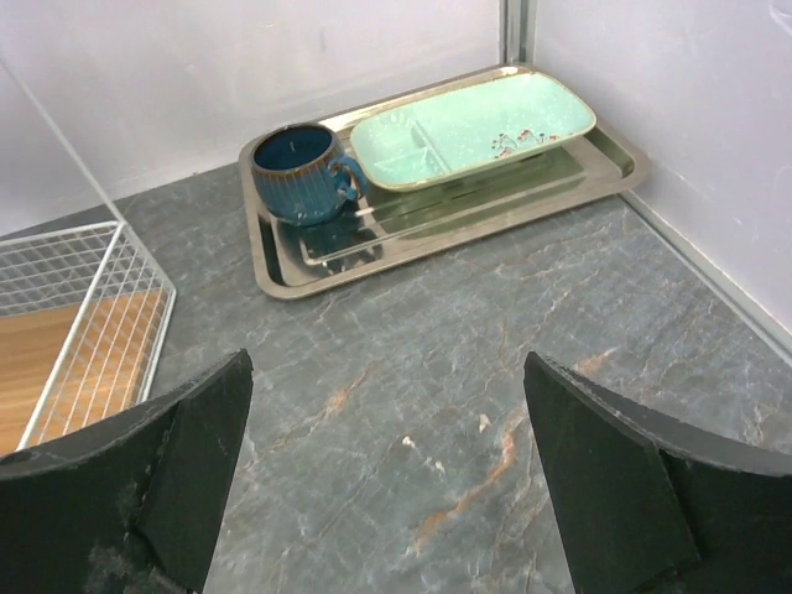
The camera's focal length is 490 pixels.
Would the horizontal pixel coordinate of the centre be smaller than that of the wooden board @ x=108, y=355?
=> no
Which way, left or right, is the wrong direction to pan the camera to centre the wooden board @ x=108, y=355?
=> right
